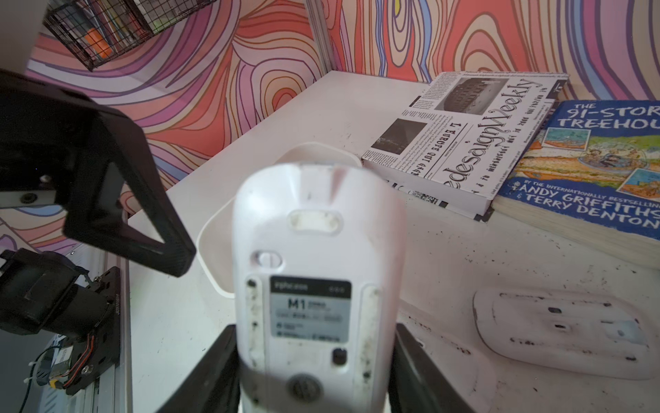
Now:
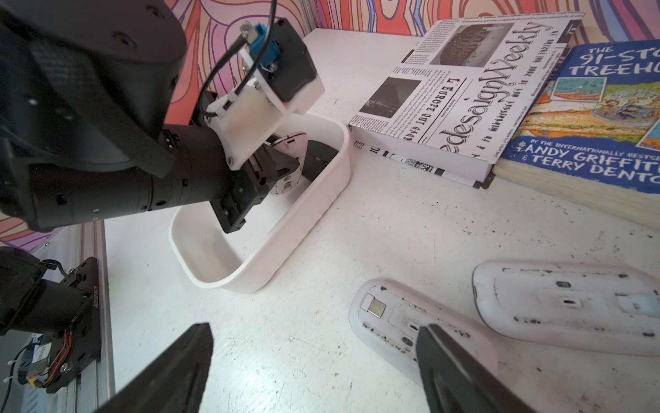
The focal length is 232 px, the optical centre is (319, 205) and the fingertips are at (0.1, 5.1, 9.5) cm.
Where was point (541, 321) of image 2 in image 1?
[534, 343]
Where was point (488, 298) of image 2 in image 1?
[487, 320]
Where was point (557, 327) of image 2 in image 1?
[549, 349]
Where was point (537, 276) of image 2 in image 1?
[530, 302]
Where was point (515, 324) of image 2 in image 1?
[511, 345]
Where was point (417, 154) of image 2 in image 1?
[423, 187]
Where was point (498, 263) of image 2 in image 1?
[496, 289]
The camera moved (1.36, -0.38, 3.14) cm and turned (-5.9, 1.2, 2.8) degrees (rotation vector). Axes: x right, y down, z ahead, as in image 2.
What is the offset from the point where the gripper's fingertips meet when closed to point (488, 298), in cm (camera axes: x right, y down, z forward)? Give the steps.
Match in image 1: (487, 320)
Lens distortion: small, but non-square pixels can throw off triangulation
Estimated depth ≈ 18.3 cm
Right of the camera ≈ 13.4 cm
Down from the camera ≈ 6.8 cm
Offset = (right, down, depth) - fingertips = (13.4, 6.8, 18.3) - (0.1, 5.1, 9.5) = (13.3, 1.7, 8.8) cm
Is that point where the fingertips would close? no
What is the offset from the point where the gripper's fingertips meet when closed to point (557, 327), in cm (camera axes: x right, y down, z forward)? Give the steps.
Match in image 1: (549, 349)
Lens distortion: small
Without the rotation = (549, 349) rotated by (5.9, -1.2, -2.8) degrees = (534, 305)
Disparity in x = 534 - 557 = -23 px
Pixels from centre = 534 - 319 = 215 px
Depth = (focal length * move right - pixels from centre * move ahead) / disparity = (232 * 1.36 - 215 * 3.14) / (-23) = (315.52 - 675.1) / (-23) = -359.58 / (-23) = 15.6 cm
Right of the camera ≈ 16.1 cm
Down from the camera ≈ 7.7 cm
Offset = (right, down, depth) - fingertips = (16.1, 7.7, 15.6) - (0.1, 5.1, 9.5) = (16.0, 2.6, 6.1) cm
Is that point where the fingertips would close? no
